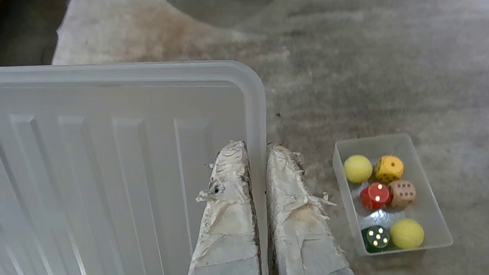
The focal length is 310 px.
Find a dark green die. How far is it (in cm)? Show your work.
Pixel: (375, 238)
Edge pixels: (364, 242), (388, 234)
Size in the image = √((388 - 364)² + (242 - 234)²) = 25 px
Actual size ≈ 5.6 cm
Depth = focal length × actual size / size in the image = 310 × 5.6 / 25 = 69.4 cm
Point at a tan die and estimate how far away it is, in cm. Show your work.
Pixel: (402, 194)
Edge pixels: (401, 179), (404, 205)
Size in the image = √((404 - 401)² + (205 - 179)²) = 26 px
Actual size ≈ 5.9 cm
Depth = focal length × actual size / size in the image = 310 × 5.9 / 26 = 70.3 cm
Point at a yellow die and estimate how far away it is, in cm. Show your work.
Pixel: (388, 169)
Edge pixels: (384, 183), (394, 155)
Size in the image = √((394 - 384)² + (183 - 155)²) = 30 px
Actual size ≈ 6.9 cm
Depth = focal length × actual size / size in the image = 310 × 6.9 / 30 = 71.3 cm
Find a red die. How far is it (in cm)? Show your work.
Pixel: (374, 196)
Edge pixels: (363, 204), (388, 188)
Size in the image = √((388 - 363)² + (204 - 188)²) = 30 px
Actual size ≈ 6.5 cm
Depth = focal length × actual size / size in the image = 310 × 6.5 / 30 = 67.2 cm
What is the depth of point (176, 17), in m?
1.07
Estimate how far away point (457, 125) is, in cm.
81.1
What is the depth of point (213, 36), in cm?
101.8
